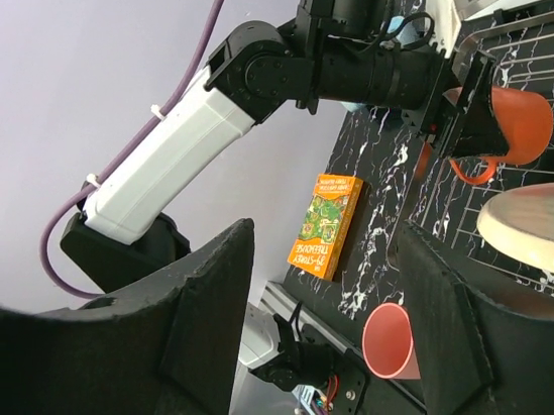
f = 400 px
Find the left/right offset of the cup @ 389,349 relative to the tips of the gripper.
Right by 7.5 cm.
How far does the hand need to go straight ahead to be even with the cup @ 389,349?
6.2 cm.
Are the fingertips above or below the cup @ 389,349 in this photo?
Above.
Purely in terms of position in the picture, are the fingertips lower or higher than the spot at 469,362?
Higher.
